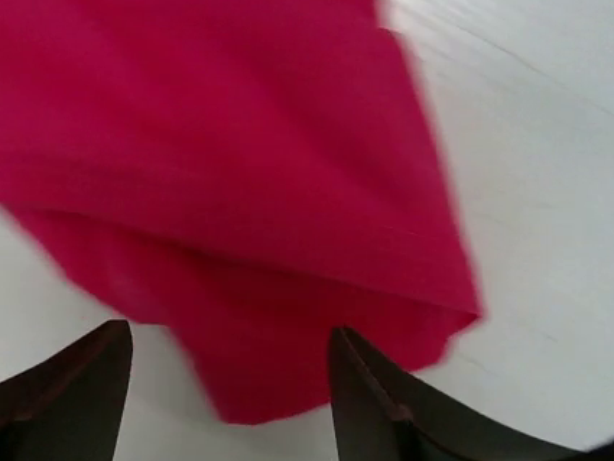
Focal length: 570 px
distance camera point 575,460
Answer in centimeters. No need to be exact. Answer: 4
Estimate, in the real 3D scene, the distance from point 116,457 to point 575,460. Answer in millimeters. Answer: 207
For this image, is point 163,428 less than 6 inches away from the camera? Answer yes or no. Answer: No
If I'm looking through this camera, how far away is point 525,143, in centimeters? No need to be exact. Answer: 20
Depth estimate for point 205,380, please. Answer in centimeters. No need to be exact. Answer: 20
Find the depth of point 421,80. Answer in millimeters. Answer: 193
